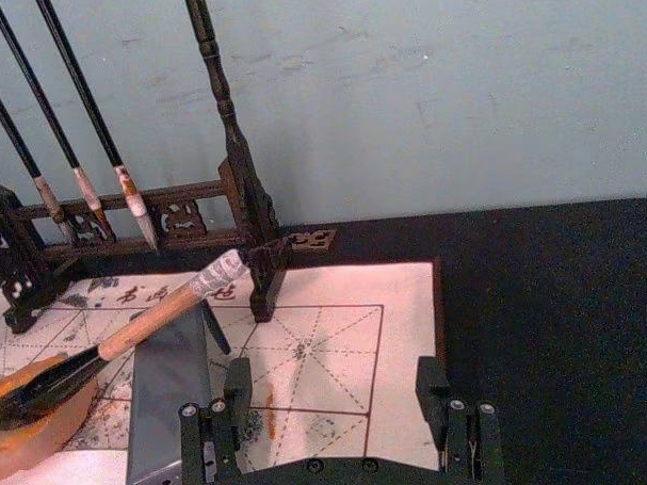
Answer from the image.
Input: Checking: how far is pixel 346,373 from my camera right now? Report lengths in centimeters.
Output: 28 cm
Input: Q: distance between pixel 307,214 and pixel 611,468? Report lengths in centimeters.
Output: 34 cm
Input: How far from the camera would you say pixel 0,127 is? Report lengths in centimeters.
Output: 48 cm
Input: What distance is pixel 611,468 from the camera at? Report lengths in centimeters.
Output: 21 cm
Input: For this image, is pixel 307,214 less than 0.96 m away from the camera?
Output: yes
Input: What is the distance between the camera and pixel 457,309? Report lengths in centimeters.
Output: 31 cm
